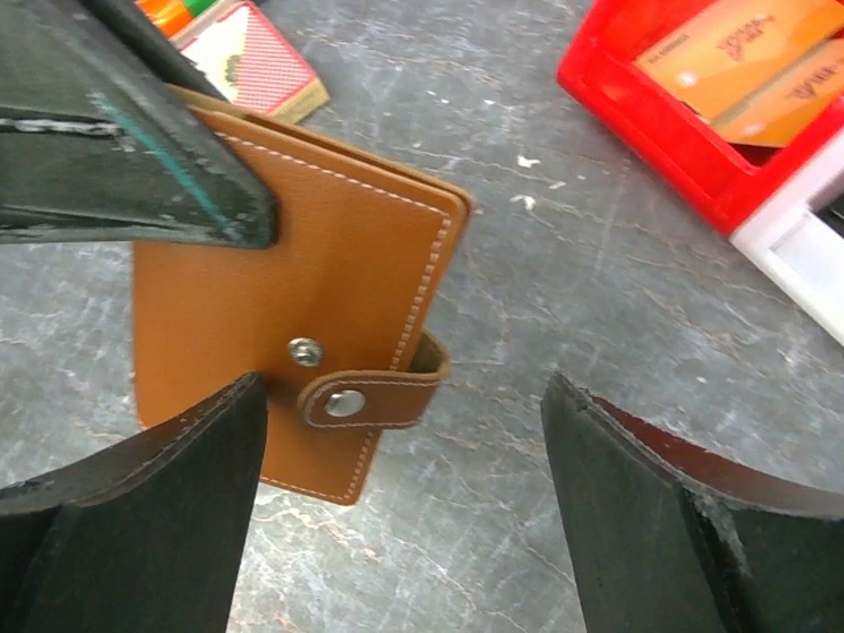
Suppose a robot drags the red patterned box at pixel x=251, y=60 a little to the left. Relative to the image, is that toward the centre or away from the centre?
away from the centre

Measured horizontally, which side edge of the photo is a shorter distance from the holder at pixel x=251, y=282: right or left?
left

